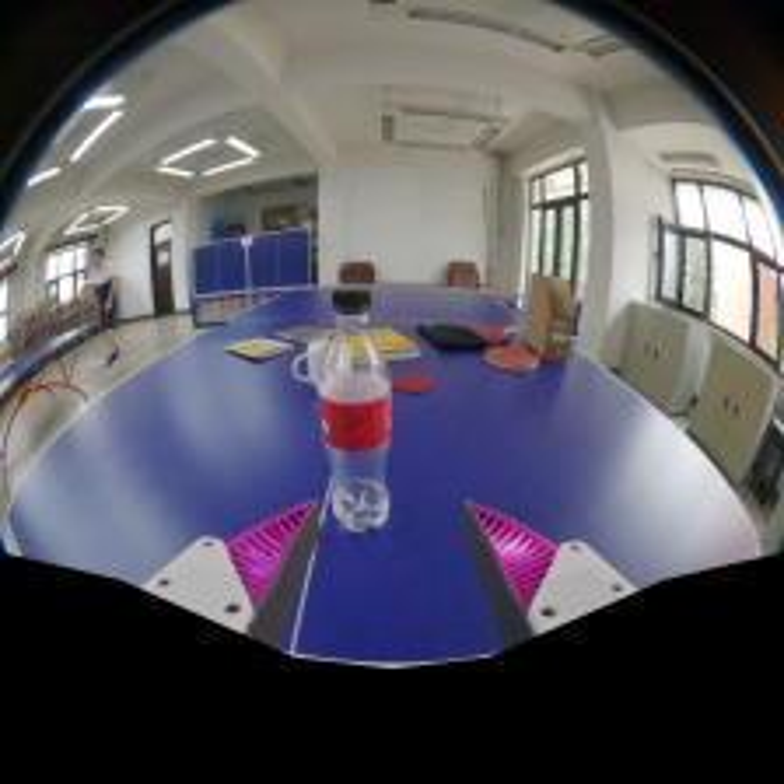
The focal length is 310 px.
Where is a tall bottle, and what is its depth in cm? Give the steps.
Position in the image: (355, 400)
Edge pixels: (323, 411), (390, 411)
Apparent span = 390 - 323 = 67 px
Real span ≈ 5.5 cm
Distance = focal length × real span / apparent span = 310 × 5.5 / 67 = 25.4 cm
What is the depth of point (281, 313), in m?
1.397
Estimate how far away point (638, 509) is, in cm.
29.3
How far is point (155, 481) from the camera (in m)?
0.336
